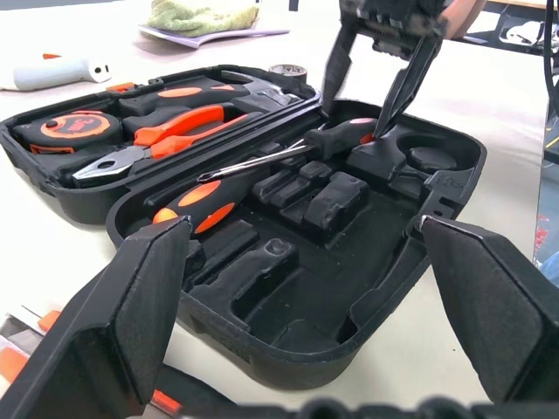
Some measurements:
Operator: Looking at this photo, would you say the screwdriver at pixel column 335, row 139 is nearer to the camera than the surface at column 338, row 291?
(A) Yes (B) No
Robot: B
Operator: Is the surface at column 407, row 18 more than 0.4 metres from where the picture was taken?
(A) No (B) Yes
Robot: A
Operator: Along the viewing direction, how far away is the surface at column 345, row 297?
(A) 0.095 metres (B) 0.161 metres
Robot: B
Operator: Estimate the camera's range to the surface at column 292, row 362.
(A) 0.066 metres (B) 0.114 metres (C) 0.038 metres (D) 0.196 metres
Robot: B
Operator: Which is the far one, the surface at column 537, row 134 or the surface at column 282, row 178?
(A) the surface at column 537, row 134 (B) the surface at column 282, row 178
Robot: A
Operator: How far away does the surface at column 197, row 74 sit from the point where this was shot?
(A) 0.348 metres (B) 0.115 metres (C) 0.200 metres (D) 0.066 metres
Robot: A
